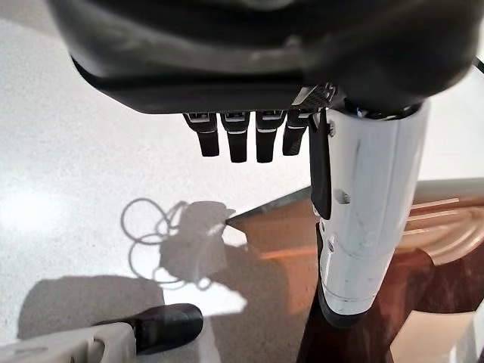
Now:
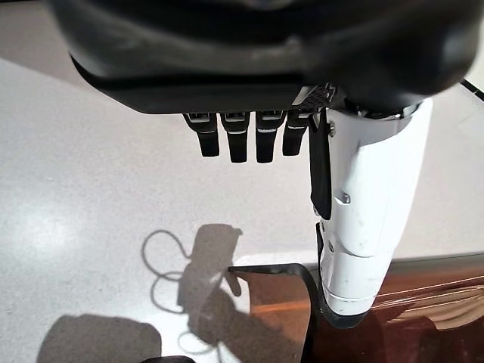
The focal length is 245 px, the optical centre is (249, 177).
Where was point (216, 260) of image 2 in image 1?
[212, 213]
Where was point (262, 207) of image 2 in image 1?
[255, 161]
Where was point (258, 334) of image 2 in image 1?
[258, 279]
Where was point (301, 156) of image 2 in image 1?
hidden
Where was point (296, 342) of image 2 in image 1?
[294, 285]
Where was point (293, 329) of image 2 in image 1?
[294, 273]
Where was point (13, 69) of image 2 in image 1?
out of view
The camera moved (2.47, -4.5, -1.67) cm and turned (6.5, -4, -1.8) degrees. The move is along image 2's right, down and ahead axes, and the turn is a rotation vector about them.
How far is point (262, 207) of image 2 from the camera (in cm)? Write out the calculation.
In image 1: (255, 161)
Lens distortion: small
Without the rotation = (255, 161) rotated by (-6.5, 4, 1.8) degrees = (272, 189)
Shift in y = 189 − 207 = -18 px
Pixels from centre = 189 − 177 = 12 px
Depth = (focal length × move down − pixels from centre × move ahead) ÷ shift = (245 × (-4.5) − 12 × (-1.67)) ÷ (-18) = (-1102.5 − (-20.04)) ÷ (-18) = -1082.46 ÷ (-18) = 60.1 cm
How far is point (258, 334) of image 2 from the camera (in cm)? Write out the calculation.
In image 1: (258, 279)
Lens distortion: small
Without the rotation = (258, 279) rotated by (-6.5, 4, 1.8) degrees = (272, 315)
Shift in y = 315 − 334 = -19 px
Pixels from centre = 315 − 177 = 138 px
Depth = (focal length × move down − pixels from centre × move ahead) ÷ shift = (245 × (-4.5) − 138 × (-1.67)) ÷ (-19) = (-1102.5 − (-230.46)) ÷ (-19) = -872.04 ÷ (-19) = 45.9 cm
